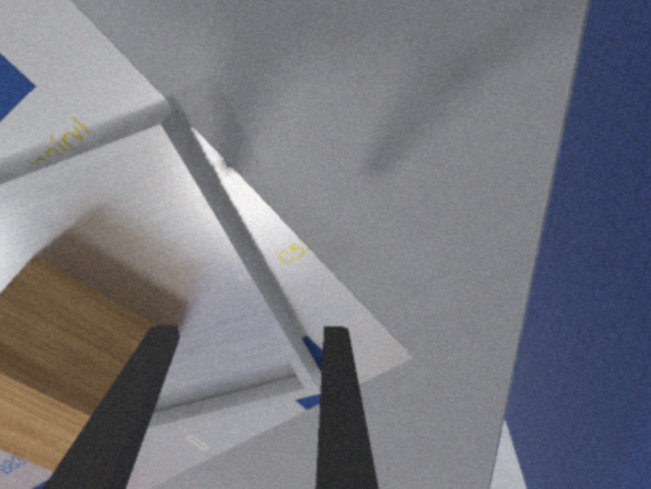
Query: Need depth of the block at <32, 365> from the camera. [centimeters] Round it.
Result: 17 centimeters
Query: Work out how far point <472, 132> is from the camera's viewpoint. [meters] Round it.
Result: 0.16 meters
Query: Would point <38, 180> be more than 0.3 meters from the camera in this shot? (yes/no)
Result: No
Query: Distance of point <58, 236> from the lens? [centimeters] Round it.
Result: 19 centimeters
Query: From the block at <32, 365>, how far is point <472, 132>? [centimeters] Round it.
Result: 17 centimeters
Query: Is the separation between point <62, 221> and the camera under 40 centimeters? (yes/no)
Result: Yes
